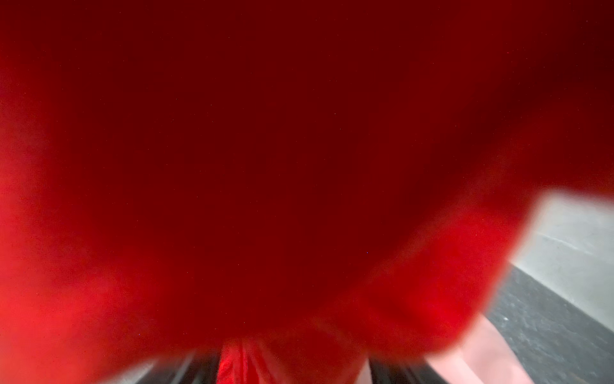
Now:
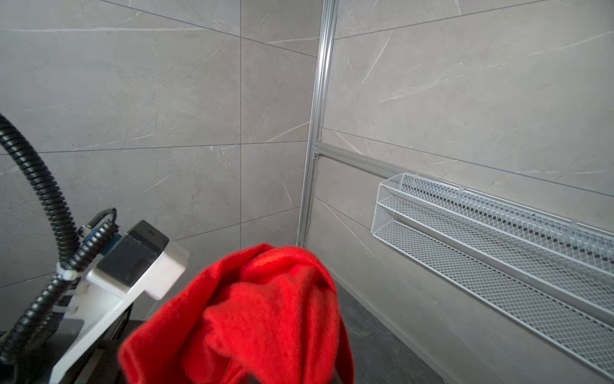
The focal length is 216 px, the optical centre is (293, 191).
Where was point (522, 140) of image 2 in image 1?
out of view
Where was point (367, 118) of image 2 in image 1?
out of view
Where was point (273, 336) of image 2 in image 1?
moved
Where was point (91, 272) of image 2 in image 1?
moved
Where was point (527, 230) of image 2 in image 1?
out of view
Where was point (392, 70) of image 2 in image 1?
out of view
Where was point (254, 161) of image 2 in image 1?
out of view
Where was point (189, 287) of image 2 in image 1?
moved
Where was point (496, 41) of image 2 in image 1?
out of view
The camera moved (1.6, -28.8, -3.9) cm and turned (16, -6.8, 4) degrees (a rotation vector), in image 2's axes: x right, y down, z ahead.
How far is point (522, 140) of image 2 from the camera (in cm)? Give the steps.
Match in image 1: out of view, so can't triangulate
Depth by eye ≈ 38.6 cm
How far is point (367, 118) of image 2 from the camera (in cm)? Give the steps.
Match in image 1: out of view, so can't triangulate
Depth by eye ≈ 62.3 cm
